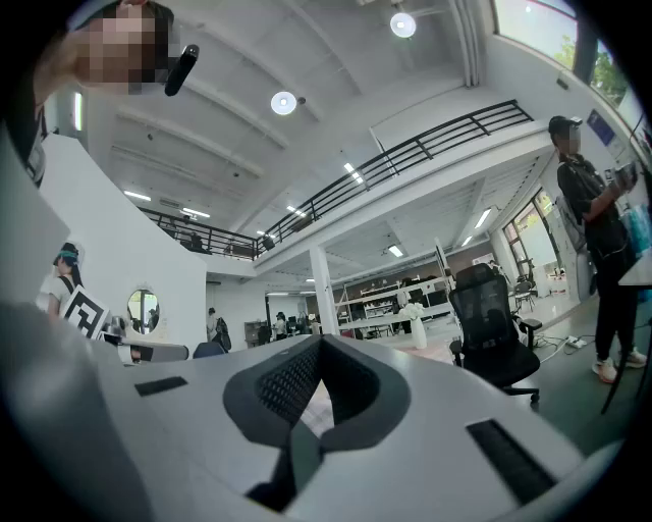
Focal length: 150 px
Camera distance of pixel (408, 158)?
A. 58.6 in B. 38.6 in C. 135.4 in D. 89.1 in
D
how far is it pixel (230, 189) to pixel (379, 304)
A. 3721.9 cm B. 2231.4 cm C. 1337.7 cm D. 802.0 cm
D
